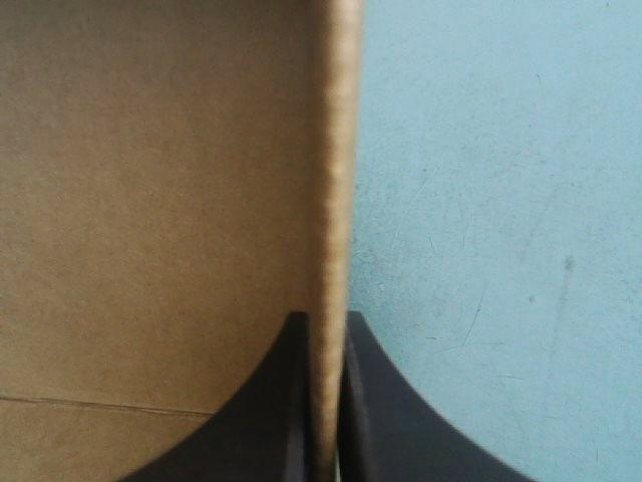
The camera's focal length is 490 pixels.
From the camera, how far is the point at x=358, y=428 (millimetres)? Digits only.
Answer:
75
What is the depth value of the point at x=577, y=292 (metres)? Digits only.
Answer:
0.349
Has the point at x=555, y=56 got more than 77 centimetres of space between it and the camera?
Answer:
no
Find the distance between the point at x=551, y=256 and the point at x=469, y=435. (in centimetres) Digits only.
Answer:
13.5
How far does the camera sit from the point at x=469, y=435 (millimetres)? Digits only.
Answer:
328
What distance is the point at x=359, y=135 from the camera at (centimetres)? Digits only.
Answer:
38.0
